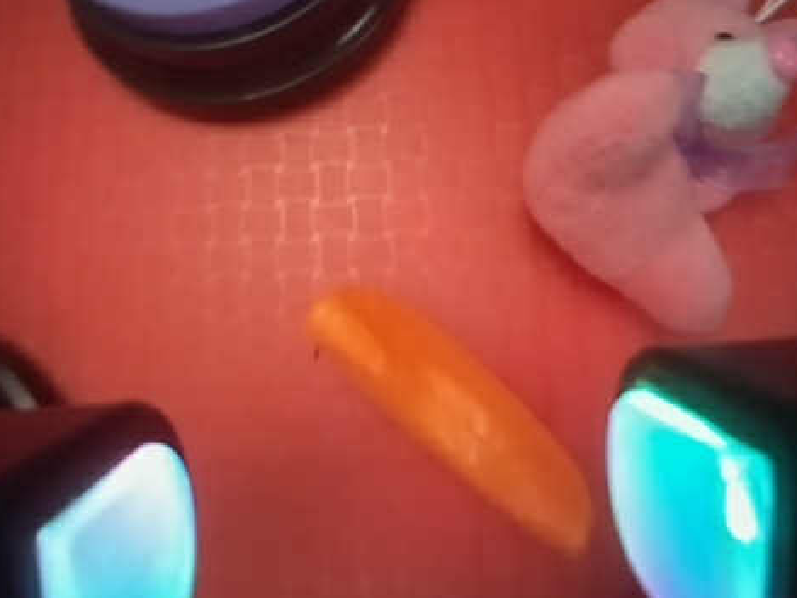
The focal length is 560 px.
How wide should I open the fingers to get around the orange wedge, in centimetres? A rough figure will do. Say it as you would aloud.
Two centimetres.

Tell me how long the orange wedge is, end to end. (Unit: centimetres) A rough figure will do. Say it as you would aloud.
Six centimetres.

What's the range from the camera to the orange wedge, in centimetres? A rough figure will do. Say it as you would aloud.
Ten centimetres.

